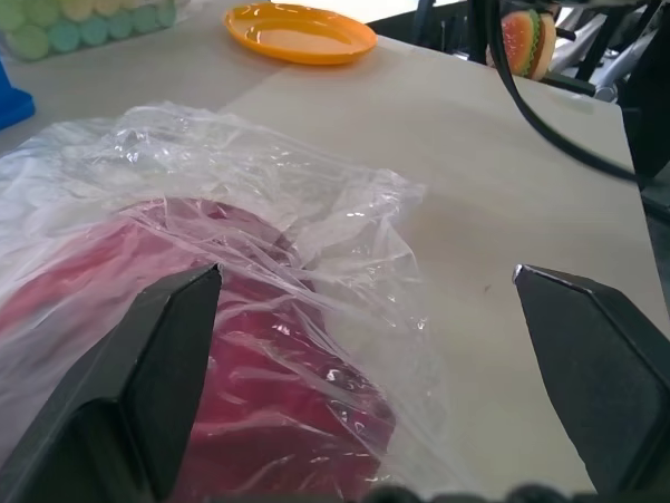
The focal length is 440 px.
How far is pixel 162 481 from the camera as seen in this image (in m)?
0.068

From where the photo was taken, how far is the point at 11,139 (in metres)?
0.257

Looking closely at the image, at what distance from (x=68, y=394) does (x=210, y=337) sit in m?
0.035

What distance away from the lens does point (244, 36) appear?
0.446 metres

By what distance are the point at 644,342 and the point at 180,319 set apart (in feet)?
0.249

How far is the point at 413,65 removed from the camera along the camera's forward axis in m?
0.503

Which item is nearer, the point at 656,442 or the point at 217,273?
the point at 656,442

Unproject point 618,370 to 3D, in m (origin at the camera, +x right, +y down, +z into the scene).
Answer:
(0.045, 0.019, 0.069)

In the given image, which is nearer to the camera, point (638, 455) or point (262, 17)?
point (638, 455)

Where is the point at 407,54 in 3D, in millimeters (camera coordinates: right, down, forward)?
(87, -239, 532)

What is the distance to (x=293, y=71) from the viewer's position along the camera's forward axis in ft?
1.389

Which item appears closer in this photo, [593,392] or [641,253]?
[593,392]

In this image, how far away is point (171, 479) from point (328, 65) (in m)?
0.440

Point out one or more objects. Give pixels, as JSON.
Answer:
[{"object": "cap", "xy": [255, 392]}, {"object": "bag", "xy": [266, 180]}]

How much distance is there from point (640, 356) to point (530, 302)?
0.034 metres

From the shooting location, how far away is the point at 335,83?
42.4cm

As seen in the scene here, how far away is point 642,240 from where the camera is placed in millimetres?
307

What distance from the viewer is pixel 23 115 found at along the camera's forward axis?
270 mm
